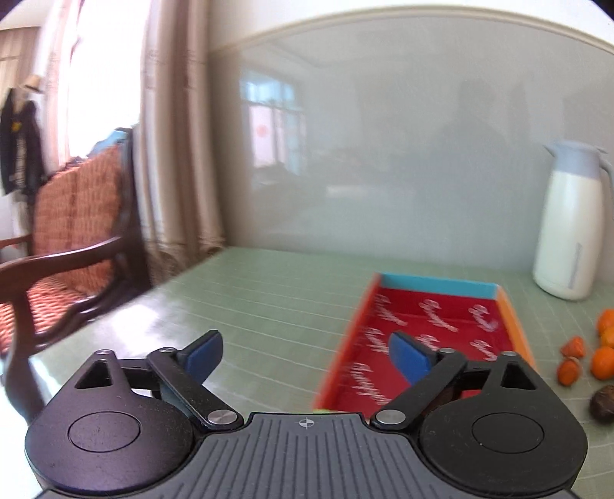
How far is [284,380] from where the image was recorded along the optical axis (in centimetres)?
26.8

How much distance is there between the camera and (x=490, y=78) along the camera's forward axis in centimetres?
37.5

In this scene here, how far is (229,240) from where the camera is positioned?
761mm

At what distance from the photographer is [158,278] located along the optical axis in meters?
0.690

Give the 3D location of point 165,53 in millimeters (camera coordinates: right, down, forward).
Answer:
(-347, -523, 501)

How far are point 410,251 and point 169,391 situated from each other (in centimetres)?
56.2

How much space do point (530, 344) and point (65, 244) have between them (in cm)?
150.6

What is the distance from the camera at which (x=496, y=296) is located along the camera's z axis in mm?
302

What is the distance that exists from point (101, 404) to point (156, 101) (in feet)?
2.331

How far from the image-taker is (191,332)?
0.349 meters

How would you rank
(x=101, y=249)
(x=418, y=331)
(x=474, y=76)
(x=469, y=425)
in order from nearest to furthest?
(x=469, y=425), (x=418, y=331), (x=474, y=76), (x=101, y=249)

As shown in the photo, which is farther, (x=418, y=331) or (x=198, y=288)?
(x=198, y=288)

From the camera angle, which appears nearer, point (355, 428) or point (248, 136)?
point (355, 428)

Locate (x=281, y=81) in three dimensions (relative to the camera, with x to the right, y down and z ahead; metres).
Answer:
(-0.055, -0.420, 0.558)

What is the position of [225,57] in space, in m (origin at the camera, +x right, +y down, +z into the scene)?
(-0.214, -0.549, 0.589)

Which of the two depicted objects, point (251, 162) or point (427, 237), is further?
point (251, 162)

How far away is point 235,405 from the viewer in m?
0.236

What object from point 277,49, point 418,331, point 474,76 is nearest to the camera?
point 418,331

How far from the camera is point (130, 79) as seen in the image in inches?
33.99

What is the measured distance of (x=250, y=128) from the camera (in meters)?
0.628

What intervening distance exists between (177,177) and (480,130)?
0.678m

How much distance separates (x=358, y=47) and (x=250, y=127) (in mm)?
317

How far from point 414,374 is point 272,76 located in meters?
0.674
